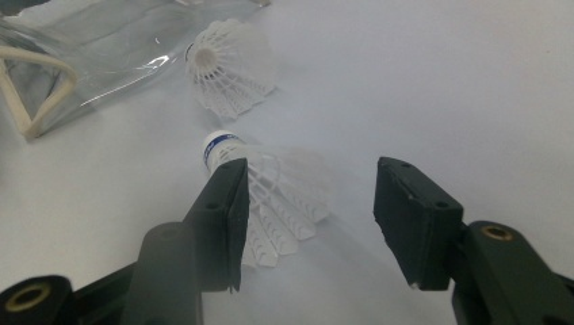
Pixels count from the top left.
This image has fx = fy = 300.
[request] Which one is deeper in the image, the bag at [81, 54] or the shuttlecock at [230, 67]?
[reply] bag
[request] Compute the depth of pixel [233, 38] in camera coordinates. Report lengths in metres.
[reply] 0.194
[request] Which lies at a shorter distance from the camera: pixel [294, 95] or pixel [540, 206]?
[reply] pixel [540, 206]
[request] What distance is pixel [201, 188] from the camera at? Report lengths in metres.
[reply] 0.178
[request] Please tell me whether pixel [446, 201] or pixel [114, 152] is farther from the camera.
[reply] pixel [114, 152]
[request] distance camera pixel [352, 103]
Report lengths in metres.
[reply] 0.198
